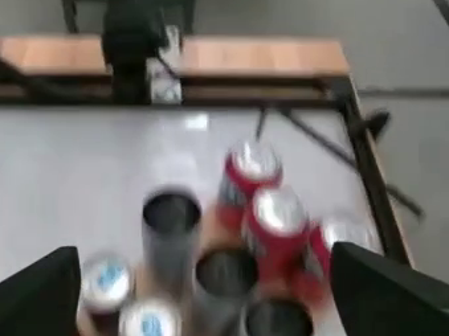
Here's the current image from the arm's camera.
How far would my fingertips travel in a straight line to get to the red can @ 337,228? The red can @ 337,228 is 13.8 inches away.
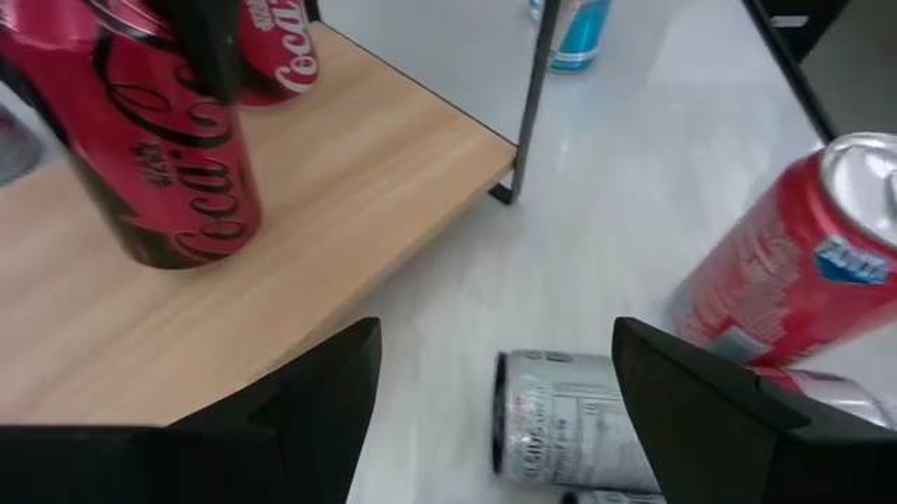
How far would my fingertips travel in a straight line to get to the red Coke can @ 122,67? The red Coke can @ 122,67 is 5.6 inches away.
